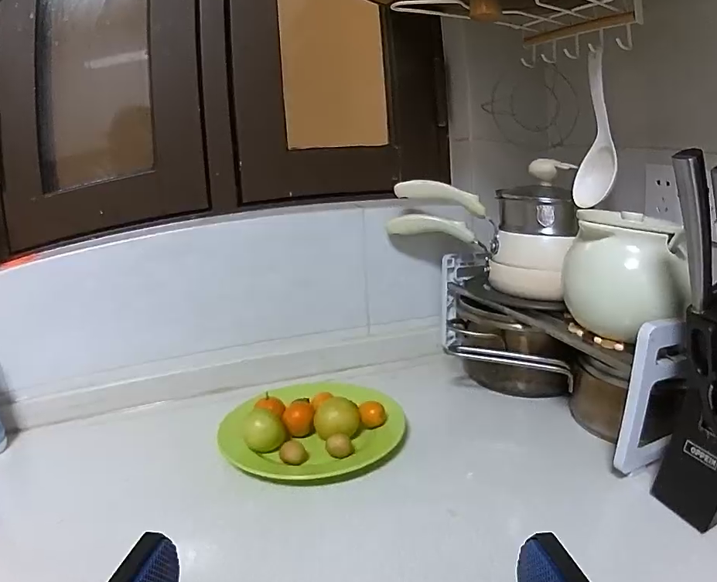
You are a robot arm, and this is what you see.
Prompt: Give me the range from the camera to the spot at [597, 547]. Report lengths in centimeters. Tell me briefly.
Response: Around 32.7 centimeters.

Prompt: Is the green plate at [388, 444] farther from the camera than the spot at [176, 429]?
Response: No.

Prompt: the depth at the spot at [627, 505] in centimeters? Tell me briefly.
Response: Roughly 37.7 centimeters.

